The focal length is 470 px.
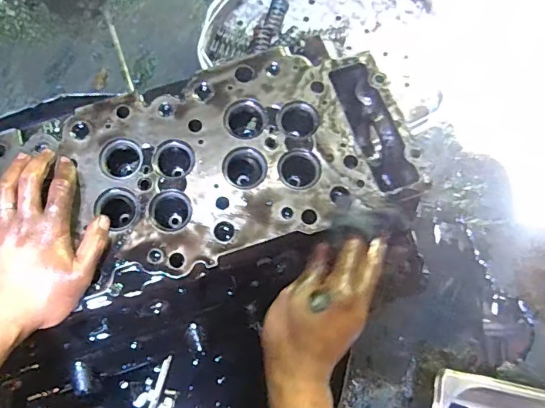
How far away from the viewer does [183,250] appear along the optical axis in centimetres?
41.5

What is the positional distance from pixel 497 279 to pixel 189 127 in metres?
0.556

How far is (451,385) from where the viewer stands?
0.541m

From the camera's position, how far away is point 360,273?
1.359 ft

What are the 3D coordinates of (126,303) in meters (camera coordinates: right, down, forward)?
(-0.137, 0.093, 0.415)

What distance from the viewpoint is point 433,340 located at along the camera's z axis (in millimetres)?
722

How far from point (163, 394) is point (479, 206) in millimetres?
570

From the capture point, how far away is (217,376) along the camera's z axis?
0.646 meters

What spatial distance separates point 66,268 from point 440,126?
66.5cm

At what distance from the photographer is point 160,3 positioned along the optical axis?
86.3 centimetres

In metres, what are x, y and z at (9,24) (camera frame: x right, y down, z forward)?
(-0.486, -0.331, 0.816)

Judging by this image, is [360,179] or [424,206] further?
[424,206]

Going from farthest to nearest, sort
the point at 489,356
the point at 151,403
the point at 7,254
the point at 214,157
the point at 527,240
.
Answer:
1. the point at 527,240
2. the point at 489,356
3. the point at 151,403
4. the point at 214,157
5. the point at 7,254

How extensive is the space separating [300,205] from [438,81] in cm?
51.2

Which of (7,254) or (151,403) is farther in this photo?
(151,403)

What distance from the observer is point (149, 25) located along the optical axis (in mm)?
843

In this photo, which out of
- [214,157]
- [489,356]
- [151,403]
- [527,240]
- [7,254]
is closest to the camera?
[7,254]

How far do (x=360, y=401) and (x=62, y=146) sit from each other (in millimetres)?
531

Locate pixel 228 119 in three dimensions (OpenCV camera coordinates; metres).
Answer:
(-0.045, -0.083, 0.463)

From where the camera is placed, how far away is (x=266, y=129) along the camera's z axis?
45.8cm

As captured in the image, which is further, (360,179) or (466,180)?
(466,180)

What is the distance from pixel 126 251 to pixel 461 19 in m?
0.737

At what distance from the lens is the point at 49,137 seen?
44.1cm
